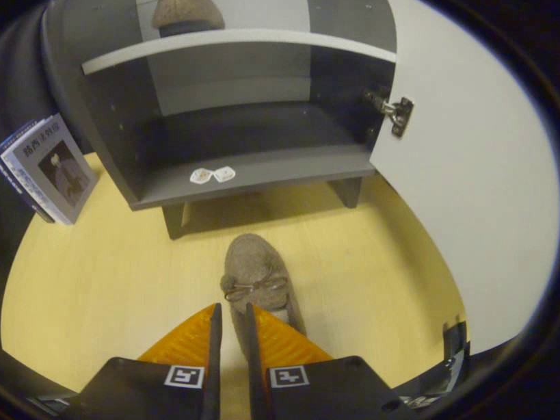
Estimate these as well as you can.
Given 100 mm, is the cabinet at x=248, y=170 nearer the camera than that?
No
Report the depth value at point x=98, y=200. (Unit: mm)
The depth is 392 mm.
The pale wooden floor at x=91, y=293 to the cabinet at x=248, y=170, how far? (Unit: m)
0.339 m or so.
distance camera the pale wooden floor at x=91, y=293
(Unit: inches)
Depth: 9.5 in.
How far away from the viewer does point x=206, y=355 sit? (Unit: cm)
Around 7.8 cm.
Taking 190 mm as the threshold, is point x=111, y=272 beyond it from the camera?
Yes
